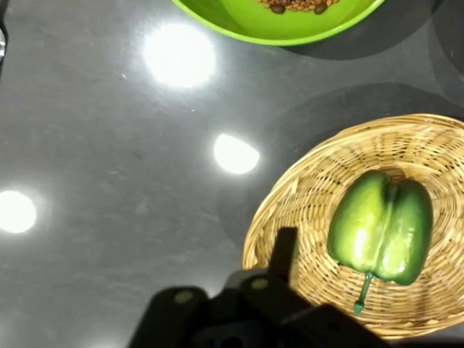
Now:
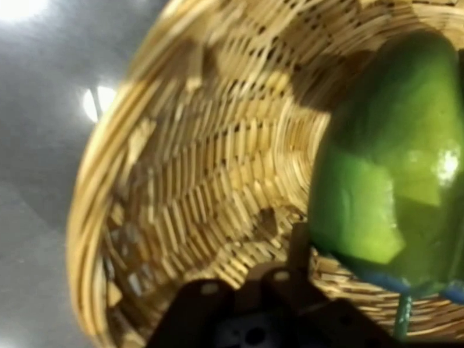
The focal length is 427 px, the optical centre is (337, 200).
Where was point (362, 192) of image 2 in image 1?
[346, 239]
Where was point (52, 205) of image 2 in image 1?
[229, 228]
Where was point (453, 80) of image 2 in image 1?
[383, 202]
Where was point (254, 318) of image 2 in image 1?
on the gripper
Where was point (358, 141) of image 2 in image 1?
[346, 220]
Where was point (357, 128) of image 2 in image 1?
[347, 215]
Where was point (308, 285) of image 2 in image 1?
on the gripper
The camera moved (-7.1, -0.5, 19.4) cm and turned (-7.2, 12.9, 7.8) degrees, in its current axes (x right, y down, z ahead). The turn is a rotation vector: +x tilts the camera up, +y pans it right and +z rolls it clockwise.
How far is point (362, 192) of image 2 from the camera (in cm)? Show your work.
In image 1: (346, 239)
Lens distortion: small
With the camera's turn undone = (346, 239) rotated by (7.2, -12.9, -7.8) degrees = (251, 190)
Shift in x = 251 - 362 = -111 px
Pixels from centre = 251 - 337 = -86 px
Depth = (focal length × move right - pixels from centre × move ahead) / shift = (427 × (-7.1) - (-86) × 19.4) / (-111) = (-3031.7 - (-1668.4)) / (-111) = -1363.3 / (-111) = 12.3 cm
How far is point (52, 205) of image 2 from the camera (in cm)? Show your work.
In image 1: (229, 228)
Lens distortion: small
With the camera's turn undone = (229, 228) rotated by (7.2, -12.9, -7.8) degrees = (121, 197)
Shift in x = 121 - 52 = 69 px
Pixels from centre = 121 - 337 = -216 px
Depth = (focal length × move right - pixels from centre × move ahead) / shift = (427 × (-7.1) - (-216) × 19.4) / 69 = (-3031.7 - (-4190.4)) / 69 = 1158.7 / 69 = 16.8 cm
